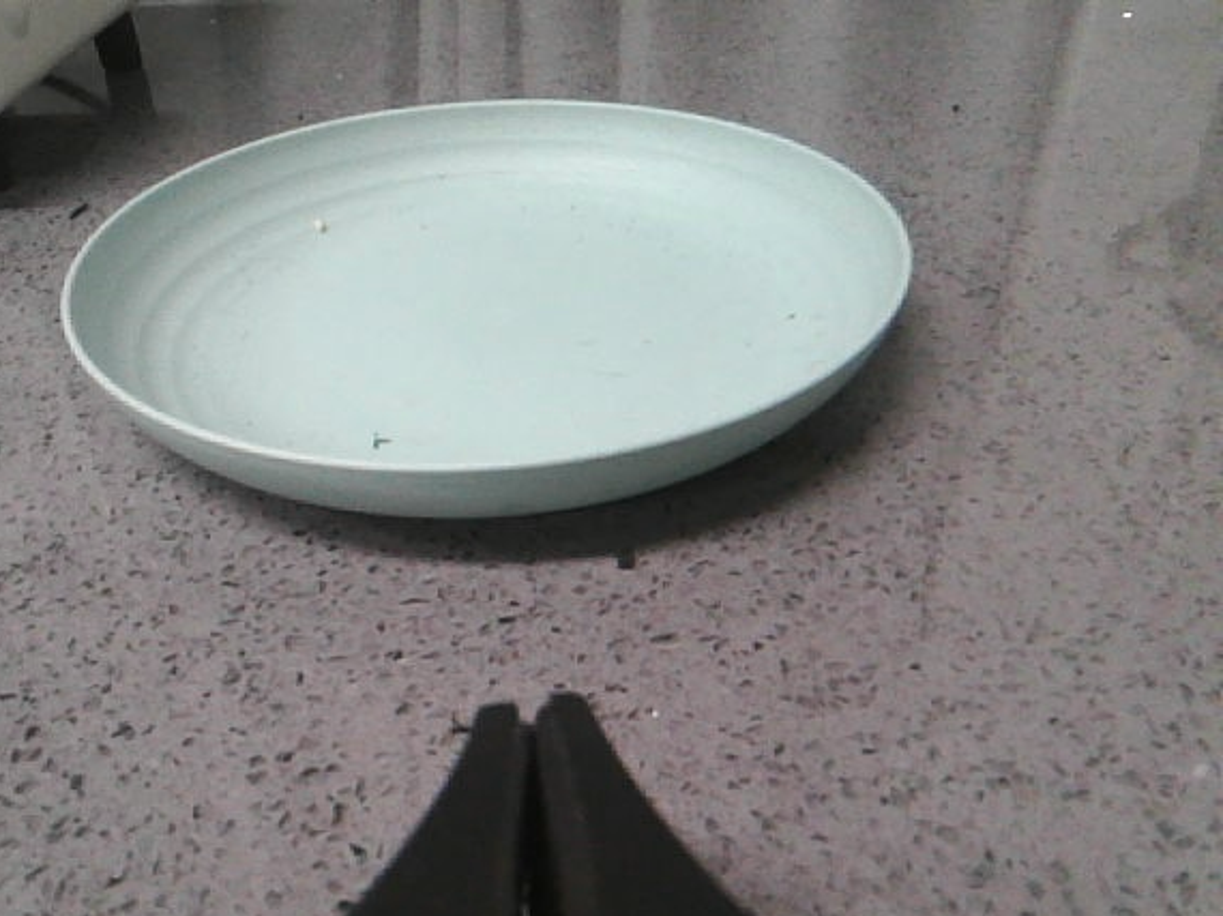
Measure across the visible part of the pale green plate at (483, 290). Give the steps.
Actual size ≈ 18.1 cm
Edges: (61, 309), (900, 309)
Size in the image = 900 - 61 = 839 px
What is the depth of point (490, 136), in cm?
34.0
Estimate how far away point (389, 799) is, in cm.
16.2
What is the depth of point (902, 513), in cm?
21.2
